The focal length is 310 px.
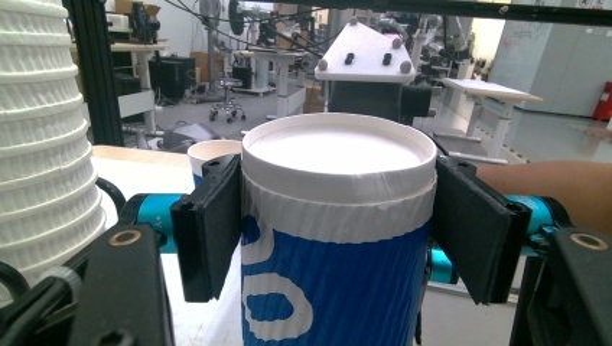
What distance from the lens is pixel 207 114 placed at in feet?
11.365

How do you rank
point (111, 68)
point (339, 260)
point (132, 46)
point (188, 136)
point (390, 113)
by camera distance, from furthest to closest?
point (132, 46) > point (188, 136) > point (111, 68) > point (390, 113) > point (339, 260)

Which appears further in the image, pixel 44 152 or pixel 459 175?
pixel 44 152

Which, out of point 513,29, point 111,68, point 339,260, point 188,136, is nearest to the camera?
point 339,260

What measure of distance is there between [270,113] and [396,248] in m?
3.852

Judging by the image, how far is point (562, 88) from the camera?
4.292 metres

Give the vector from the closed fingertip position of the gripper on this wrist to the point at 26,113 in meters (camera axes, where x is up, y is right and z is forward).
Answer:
(0.031, -0.125, 0.015)

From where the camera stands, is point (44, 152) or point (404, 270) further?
point (44, 152)

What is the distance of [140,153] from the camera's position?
0.609m

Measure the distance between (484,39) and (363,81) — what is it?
5.327 m

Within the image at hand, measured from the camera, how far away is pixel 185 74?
399.1cm

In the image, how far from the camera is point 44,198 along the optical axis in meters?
0.141

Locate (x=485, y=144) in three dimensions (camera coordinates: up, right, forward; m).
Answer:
(0.289, 1.967, 3.387)

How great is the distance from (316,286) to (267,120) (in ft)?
11.564

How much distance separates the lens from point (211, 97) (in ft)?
13.502

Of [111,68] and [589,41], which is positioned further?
[589,41]

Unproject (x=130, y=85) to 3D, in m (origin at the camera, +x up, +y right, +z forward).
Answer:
(0.663, -1.350, 2.404)

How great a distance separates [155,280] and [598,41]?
576.7 centimetres

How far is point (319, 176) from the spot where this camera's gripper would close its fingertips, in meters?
0.040

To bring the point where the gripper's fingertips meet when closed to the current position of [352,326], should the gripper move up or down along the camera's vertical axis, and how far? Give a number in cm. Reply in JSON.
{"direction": "down", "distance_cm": 3.4}

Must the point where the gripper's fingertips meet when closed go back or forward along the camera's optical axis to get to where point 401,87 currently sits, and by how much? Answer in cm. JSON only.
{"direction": "forward", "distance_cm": 5.6}

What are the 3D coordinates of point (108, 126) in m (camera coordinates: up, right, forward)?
(0.180, -0.781, 1.236)

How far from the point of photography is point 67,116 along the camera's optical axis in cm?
14.6

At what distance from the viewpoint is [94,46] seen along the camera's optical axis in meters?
1.115

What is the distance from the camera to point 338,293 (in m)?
0.079

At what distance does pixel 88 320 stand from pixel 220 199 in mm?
38
